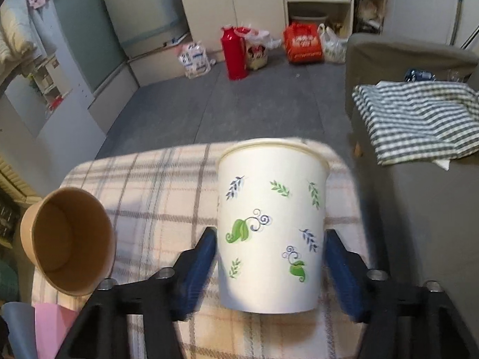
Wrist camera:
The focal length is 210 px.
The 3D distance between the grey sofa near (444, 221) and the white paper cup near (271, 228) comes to 43 cm.
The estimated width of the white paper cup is 5 cm.
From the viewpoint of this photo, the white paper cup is 9 cm away.
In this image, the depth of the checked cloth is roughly 44 cm.
